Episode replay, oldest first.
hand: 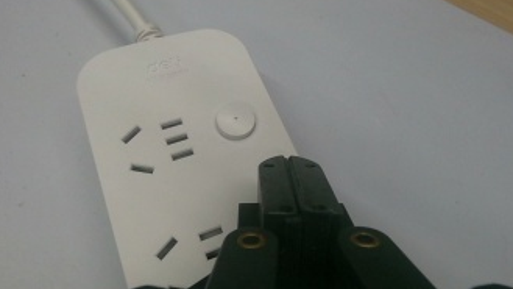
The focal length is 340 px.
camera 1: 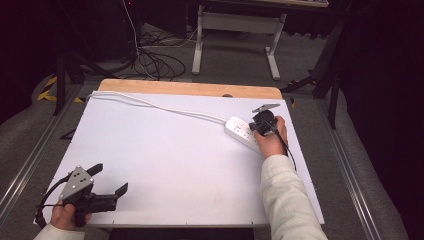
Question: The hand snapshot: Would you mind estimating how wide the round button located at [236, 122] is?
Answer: about 0.014 m

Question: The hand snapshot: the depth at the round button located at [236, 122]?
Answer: about 0.120 m

